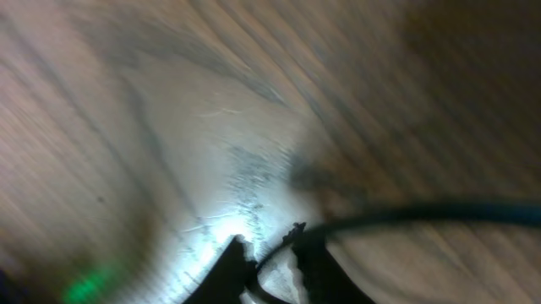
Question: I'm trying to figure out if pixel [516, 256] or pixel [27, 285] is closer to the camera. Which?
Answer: pixel [516, 256]

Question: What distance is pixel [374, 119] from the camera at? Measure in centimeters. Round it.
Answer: About 11 centimetres.

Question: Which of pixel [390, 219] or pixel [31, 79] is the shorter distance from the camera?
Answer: Pixel [390, 219] is the nearer one.

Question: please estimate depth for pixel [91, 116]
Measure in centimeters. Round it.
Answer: Estimated at 14 centimetres.

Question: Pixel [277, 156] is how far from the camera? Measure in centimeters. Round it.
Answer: Maybe 12 centimetres.

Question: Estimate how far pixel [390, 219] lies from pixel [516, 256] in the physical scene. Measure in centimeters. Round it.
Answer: Approximately 5 centimetres.

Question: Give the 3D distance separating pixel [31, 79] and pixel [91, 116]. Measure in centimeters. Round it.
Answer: 4 centimetres

